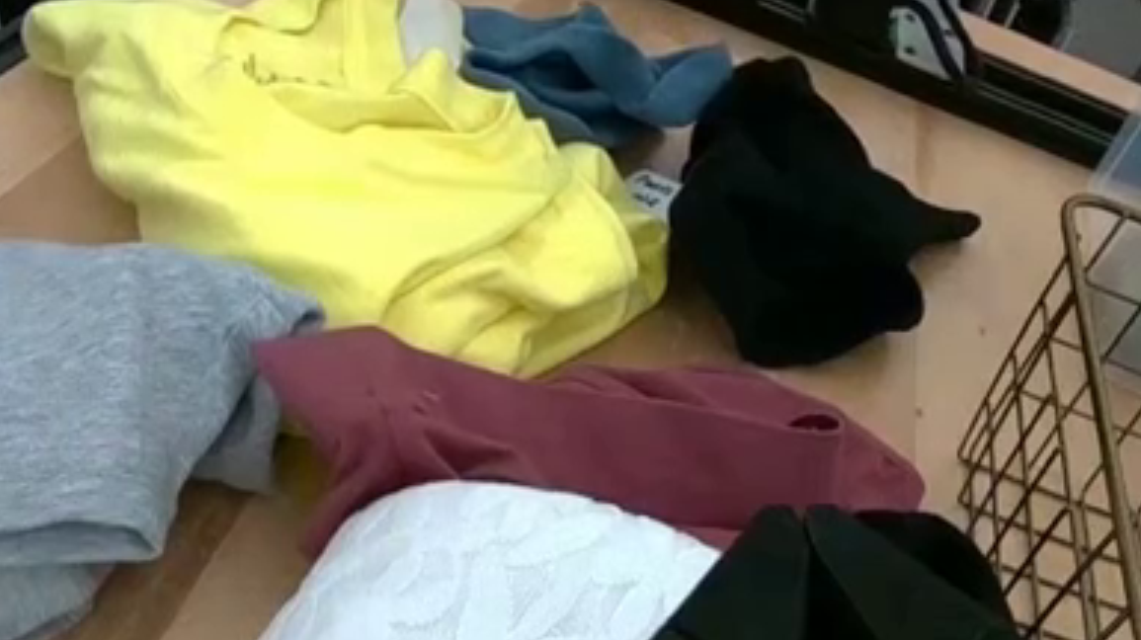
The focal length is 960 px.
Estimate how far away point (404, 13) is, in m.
0.421
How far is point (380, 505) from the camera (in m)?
0.249
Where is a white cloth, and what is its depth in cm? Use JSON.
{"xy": [490, 594], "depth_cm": 22.6}
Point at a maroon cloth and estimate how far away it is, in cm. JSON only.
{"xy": [692, 445], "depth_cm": 30.8}
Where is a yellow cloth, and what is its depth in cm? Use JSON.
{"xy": [312, 161], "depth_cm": 34.2}
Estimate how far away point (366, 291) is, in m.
0.303
